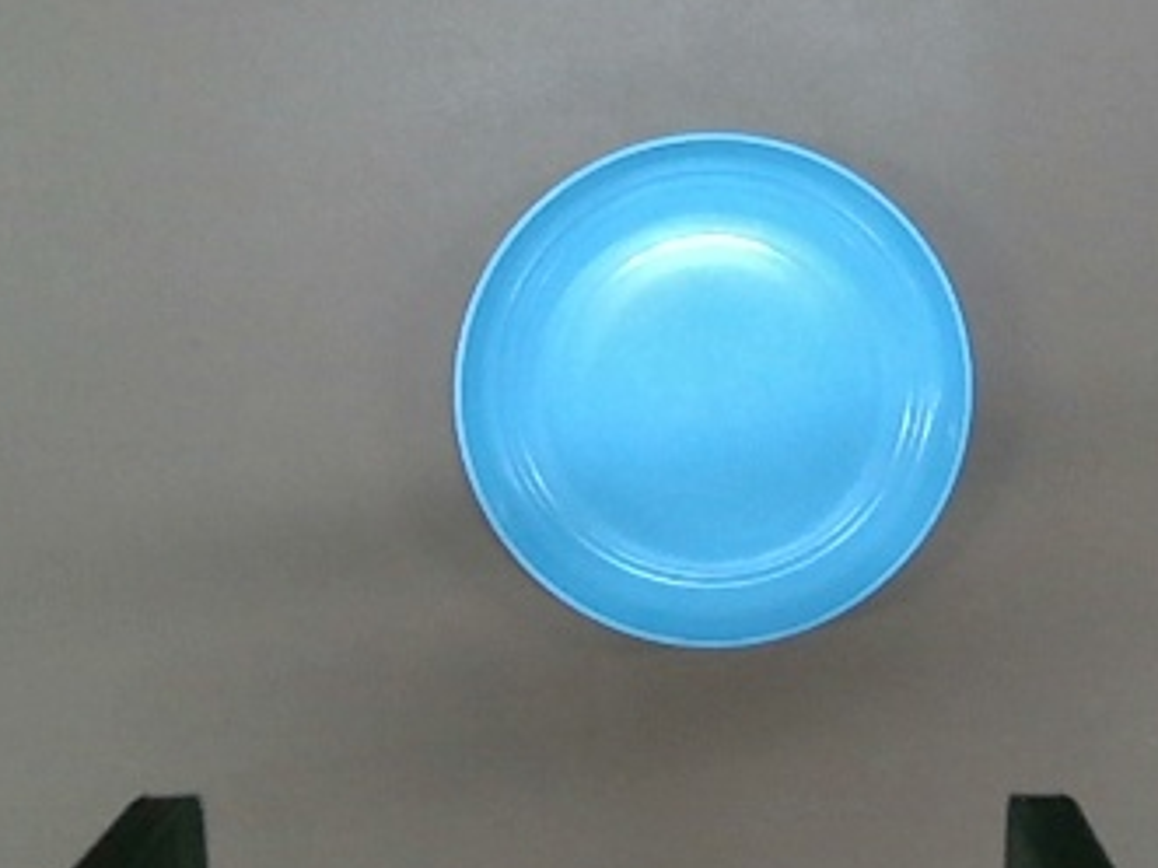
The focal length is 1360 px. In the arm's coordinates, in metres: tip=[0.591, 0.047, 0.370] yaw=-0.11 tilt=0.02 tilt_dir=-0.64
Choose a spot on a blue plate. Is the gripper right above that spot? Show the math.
Blue plate: pixel (711, 376)
Spot straight below the gripper: (654, 378)
Error right in the image ≈ 0.023 m
Error up in the image ≈ 0.001 m
Image right, in the arm's axes = (cos(yaw), sin(yaw)) = (cos(-0.11), sin(-0.11)) = (0.994, -0.110)
Image up, in the arm's axes = (-sin(yaw), cos(yaw)) = (0.110, 0.994)
Move = error right * image right + error up * image up = 0.023 * (0.994, -0.110) + 0.001 * (0.110, 0.994) = (0.023, -0.002) m
Goal = tip + move = (0.591, 0.047) + (0.023, -0.002) = (0.614, 0.045) m
Distance to move = sqrt(0.023^2 + (-0.002)^2) = 0.023 m
Lined up (within 0.02 m)? 0.023 >= 0.02, so no
